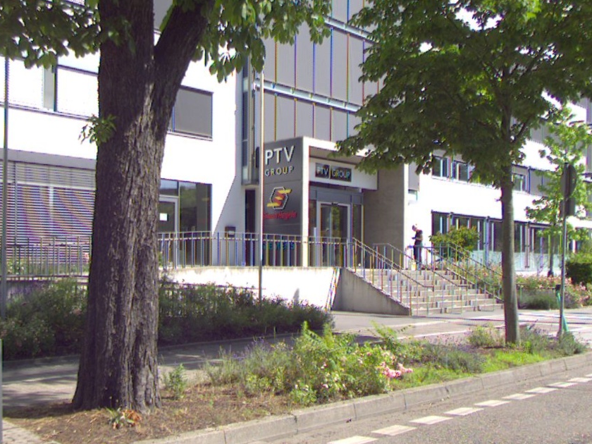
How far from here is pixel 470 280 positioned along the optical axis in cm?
2610

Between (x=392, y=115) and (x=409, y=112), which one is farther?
(x=392, y=115)

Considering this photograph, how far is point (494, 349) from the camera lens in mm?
12650

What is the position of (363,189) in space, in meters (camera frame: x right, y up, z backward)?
(2.60, 1.24, -28.90)

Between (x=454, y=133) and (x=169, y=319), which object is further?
(x=169, y=319)

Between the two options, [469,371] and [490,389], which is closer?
[490,389]

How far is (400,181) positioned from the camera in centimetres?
2790

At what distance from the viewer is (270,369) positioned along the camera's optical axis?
27.4ft

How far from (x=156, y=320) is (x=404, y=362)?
14.8 feet

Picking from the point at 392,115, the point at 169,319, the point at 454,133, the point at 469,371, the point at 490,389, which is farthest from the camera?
the point at 392,115

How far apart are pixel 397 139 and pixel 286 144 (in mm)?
9667

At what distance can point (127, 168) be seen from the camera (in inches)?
836

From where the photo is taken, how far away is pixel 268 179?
2384 cm

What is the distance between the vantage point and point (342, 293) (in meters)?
21.8

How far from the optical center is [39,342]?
6.03 m

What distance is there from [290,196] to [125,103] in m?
16.8

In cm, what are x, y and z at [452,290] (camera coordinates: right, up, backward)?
(510, -224, -2431)

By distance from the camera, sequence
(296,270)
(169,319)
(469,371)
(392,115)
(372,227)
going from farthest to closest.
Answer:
1. (372,227)
2. (296,270)
3. (392,115)
4. (169,319)
5. (469,371)

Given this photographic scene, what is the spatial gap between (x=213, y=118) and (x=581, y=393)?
1710cm

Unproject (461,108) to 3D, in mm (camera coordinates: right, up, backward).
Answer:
(2616, 1742, -11957)

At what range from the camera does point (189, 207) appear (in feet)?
85.8

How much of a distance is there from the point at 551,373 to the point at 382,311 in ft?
31.3

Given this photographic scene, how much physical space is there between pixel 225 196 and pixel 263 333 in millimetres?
11025
